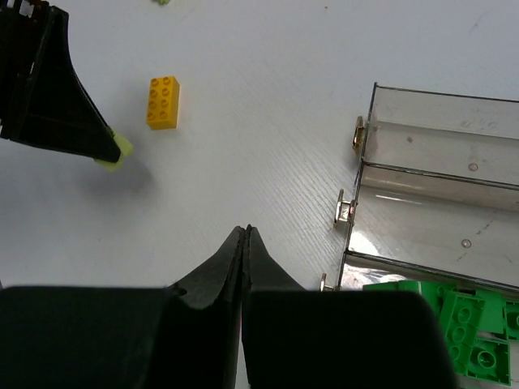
What's the real length of the orange-yellow brick, longest dimension? Tell me briefly. 6.6 centimeters.
Looking at the picture, what's the actual width of the orange-yellow brick? Tell me briefly. Around 3.5 centimeters across.
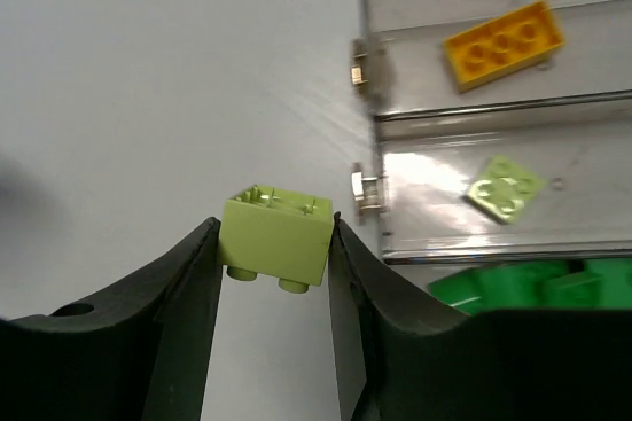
What's the real length of the orange-yellow lego, longest dimension? Tell me briefly. 6.5 centimeters.
Looking at the picture, what's the actual width of the orange-yellow lego? Tell me briefly. Around 3.5 centimeters across.
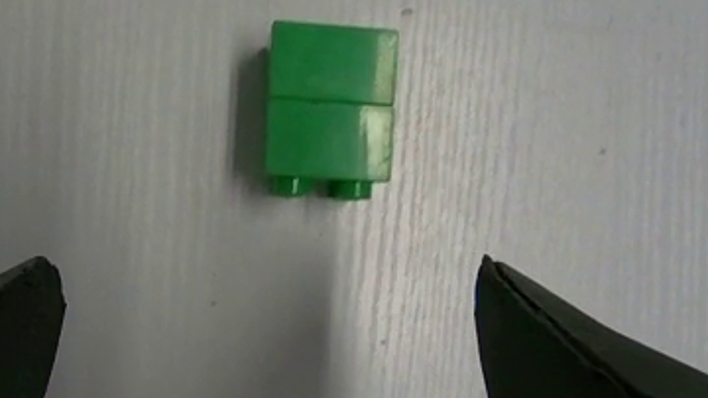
Looking at the picture, what's the actual width of the dark green lego at pixel (331, 73)? Tell me briefly. Around 3.1 centimeters across.
